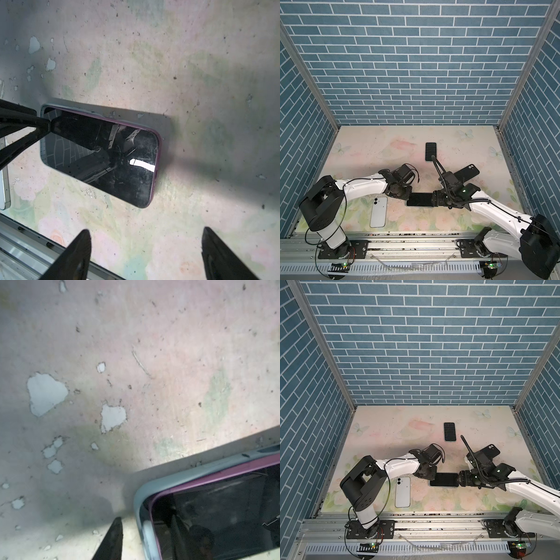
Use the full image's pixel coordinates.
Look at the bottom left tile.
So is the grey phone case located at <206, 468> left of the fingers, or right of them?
Right
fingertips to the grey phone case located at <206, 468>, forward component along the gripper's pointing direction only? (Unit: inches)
0.6 in
